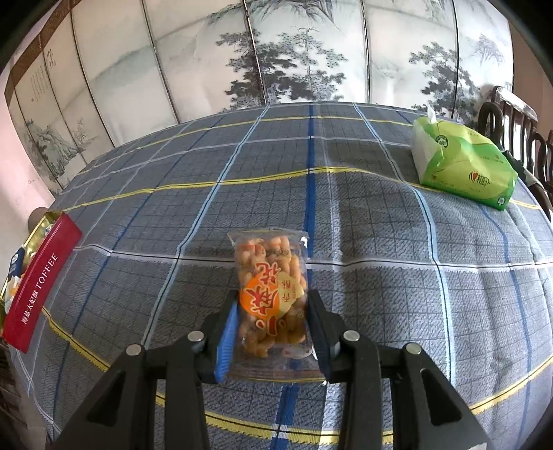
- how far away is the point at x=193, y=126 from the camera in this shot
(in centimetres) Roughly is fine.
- Approx. 45 centimetres
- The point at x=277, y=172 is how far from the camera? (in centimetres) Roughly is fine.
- Approx. 23 centimetres
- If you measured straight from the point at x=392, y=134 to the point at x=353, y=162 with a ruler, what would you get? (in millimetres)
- Approx. 140 millimetres
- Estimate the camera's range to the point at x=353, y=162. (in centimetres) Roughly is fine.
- Approx. 23 centimetres
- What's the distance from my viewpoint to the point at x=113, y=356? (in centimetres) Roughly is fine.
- Approx. 11 centimetres
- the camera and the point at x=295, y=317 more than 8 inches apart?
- Nope
